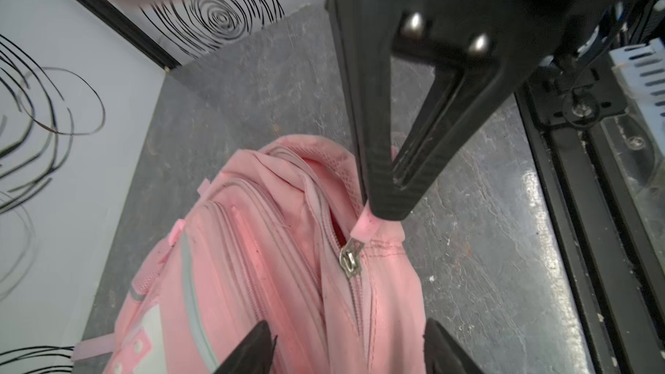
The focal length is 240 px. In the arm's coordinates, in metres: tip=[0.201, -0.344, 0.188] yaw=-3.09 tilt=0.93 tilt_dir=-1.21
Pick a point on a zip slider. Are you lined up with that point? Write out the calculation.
Zip slider: at (351, 259)
Going straight down, the gripper lands at: (375, 324)
Offset right in the picture: about -0.004 m
Offset up in the picture: about 0.029 m
Picture right, in the arm's axes = (cos(yaw), sin(yaw)) = (cos(-3.09), sin(-3.09)) = (-0.999, -0.052)
Picture up, in the arm's axes = (-sin(yaw), cos(yaw)) = (0.052, -0.999)
Move = offset right * picture right + offset up * picture up = -0.004 * (-0.999, -0.052) + 0.029 * (0.052, -0.999) = (0.006, -0.029) m
New position = tip + move = (0.201, -0.344) + (0.006, -0.029) = (0.207, -0.373) m
Length of the move = sqrt(0.006^2 + (-0.029)^2) = 0.030 m
Lined up (within 0.02 m)? 0.030 >= 0.02, so no
